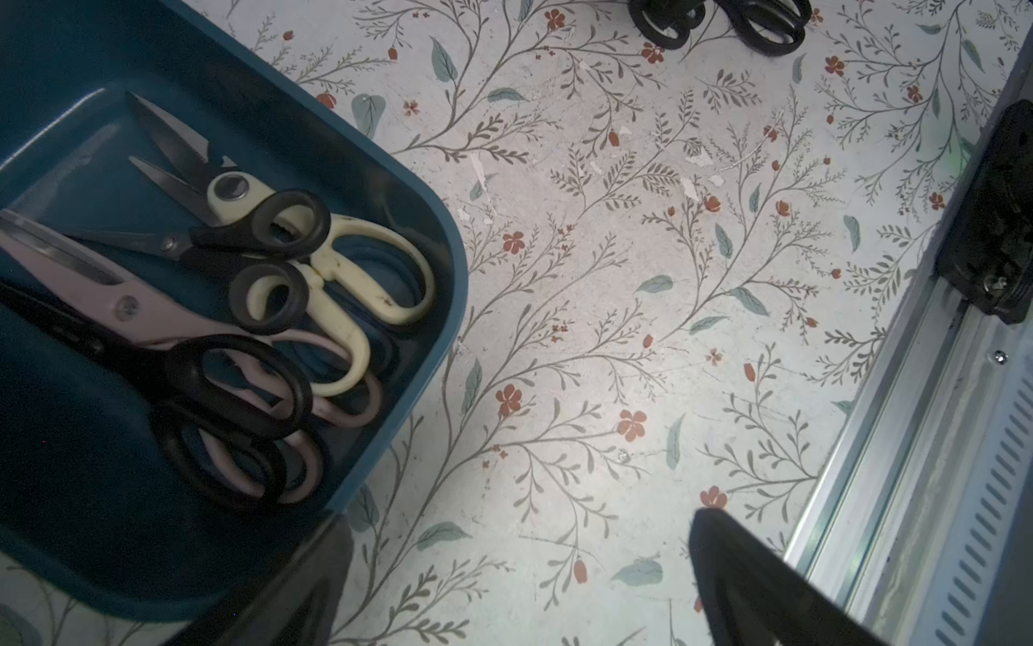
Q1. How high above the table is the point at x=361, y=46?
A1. 0.0 centimetres

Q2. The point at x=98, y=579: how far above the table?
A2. 6.5 centimetres

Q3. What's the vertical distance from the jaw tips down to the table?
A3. 10.2 centimetres

